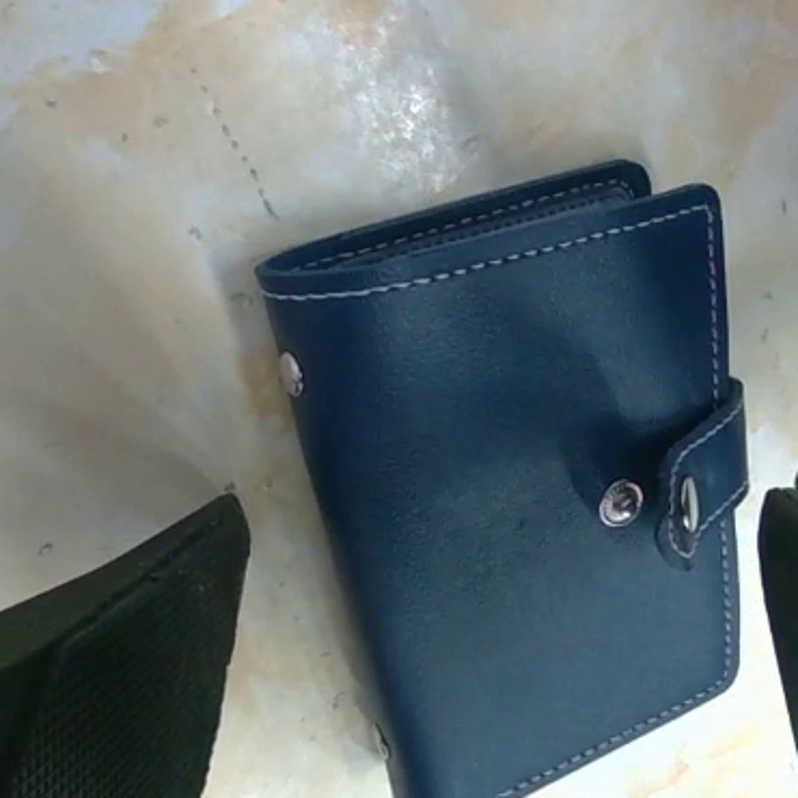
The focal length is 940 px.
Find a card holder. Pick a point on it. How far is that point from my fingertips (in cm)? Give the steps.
Where the fingertips would meet: at (509, 514), depth ≈ 14.9 cm
Card holder: at (503, 326), depth ≈ 14.3 cm
Forward = object depth - fingertip depth = 14.3 - 14.9 = -0.6 cm
Right of the fingertips ≈ -0.1 cm
Down from the fingertips ≈ -2.9 cm
Total distance = sqrt(forward^2 + right^2 + down^2) = sqrt((-0.6)^2 + (-0.1)^2 + (-2.9)^2) = 3.0 cm
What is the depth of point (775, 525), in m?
0.139
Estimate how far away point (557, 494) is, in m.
0.157
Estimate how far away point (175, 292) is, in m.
0.139
